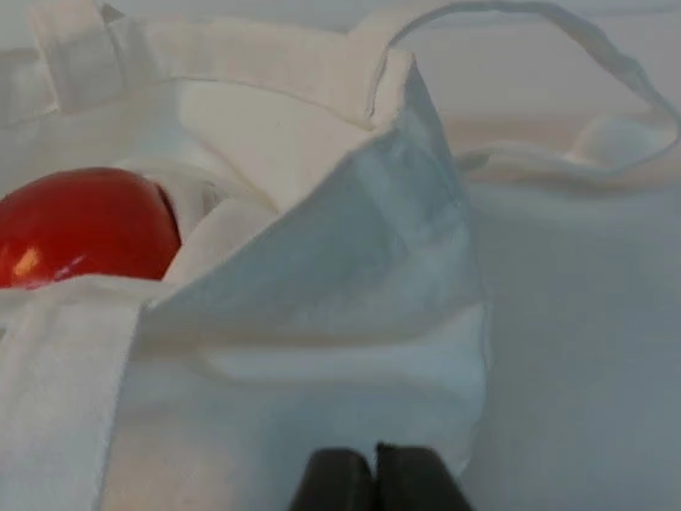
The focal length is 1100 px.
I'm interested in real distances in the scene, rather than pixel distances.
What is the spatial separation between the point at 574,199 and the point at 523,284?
2.35 inches

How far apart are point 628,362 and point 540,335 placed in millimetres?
29

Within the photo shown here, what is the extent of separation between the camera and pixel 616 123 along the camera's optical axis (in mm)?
448

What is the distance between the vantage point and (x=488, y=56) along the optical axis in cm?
53.7

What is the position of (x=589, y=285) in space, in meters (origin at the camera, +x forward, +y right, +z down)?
(0.394, 0.088, 0.011)

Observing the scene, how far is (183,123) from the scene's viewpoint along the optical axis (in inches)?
15.03

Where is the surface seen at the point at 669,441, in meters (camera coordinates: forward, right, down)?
(0.335, 0.099, 0.056)

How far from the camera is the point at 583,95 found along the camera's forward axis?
0.508 metres

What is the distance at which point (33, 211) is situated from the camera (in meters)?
0.326

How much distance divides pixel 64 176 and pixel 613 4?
13.51 inches

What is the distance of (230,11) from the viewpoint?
566 millimetres

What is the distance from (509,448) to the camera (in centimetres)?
33.2

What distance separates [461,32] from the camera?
556 millimetres

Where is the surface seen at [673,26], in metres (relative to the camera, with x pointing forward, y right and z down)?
(0.560, 0.168, -0.116)

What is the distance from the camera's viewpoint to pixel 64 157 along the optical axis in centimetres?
37.9
